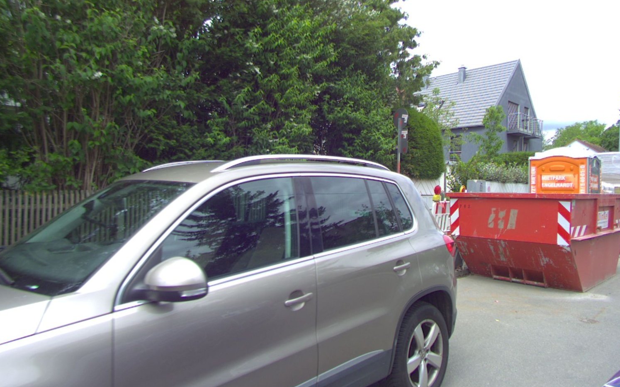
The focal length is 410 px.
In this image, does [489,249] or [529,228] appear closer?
[529,228]

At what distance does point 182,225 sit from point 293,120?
14.0 ft

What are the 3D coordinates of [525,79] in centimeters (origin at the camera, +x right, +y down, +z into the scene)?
(1704, -875, 3355)

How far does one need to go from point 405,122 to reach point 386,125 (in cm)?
139

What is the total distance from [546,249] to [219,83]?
17.2ft

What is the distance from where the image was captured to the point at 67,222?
2.54 meters

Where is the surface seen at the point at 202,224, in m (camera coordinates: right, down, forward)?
(-0.90, 0.25, 3.37)

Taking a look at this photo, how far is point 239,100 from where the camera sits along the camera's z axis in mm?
5976

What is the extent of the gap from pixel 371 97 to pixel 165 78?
171 inches

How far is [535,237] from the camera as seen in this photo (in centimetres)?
611

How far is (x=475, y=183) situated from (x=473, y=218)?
5.51 meters

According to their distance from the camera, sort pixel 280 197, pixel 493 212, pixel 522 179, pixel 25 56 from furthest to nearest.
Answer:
pixel 522 179 > pixel 493 212 > pixel 25 56 > pixel 280 197

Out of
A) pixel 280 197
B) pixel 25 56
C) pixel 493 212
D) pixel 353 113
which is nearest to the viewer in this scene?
pixel 280 197

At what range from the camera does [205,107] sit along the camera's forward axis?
6680 mm

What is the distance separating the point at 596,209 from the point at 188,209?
617 cm

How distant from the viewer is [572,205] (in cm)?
586

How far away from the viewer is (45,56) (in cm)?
427

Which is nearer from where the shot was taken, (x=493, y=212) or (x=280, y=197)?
(x=280, y=197)

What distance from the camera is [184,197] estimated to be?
1771 millimetres

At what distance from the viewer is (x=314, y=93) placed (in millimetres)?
7363

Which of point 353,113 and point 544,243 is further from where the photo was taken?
point 353,113

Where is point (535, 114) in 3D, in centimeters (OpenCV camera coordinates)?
(1873, -639, 3533)

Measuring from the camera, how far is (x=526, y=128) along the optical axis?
31600 mm
